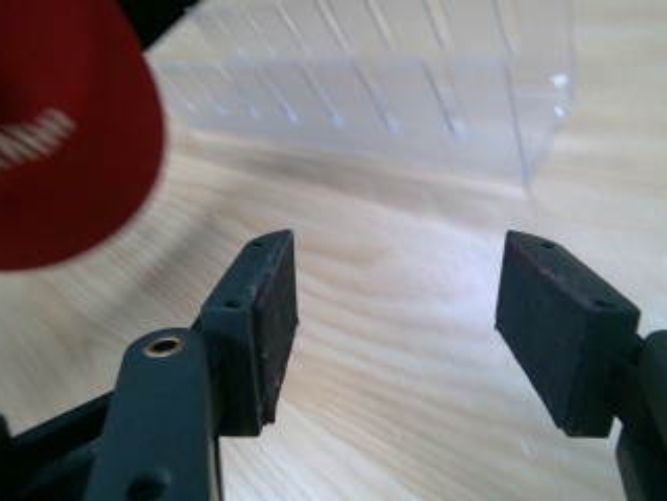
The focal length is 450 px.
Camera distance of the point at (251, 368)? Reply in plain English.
Looks like 7.6 cm.

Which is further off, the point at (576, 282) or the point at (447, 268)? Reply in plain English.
My answer is the point at (447, 268).

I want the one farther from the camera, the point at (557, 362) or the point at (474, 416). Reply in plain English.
The point at (474, 416) is farther.

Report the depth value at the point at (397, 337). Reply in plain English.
Roughly 20.1 cm from the viewpoint.

